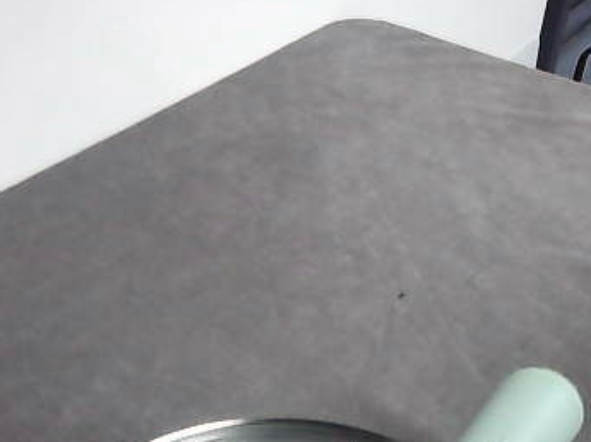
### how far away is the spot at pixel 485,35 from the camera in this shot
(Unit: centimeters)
117 centimeters.

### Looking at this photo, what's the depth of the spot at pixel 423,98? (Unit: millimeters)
709 millimeters.

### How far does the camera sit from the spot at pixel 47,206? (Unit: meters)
0.56 meters.

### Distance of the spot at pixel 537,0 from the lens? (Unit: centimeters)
128 centimeters.

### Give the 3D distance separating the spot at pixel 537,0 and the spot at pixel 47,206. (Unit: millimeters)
981 millimeters.

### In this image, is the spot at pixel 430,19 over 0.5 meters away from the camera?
Yes.

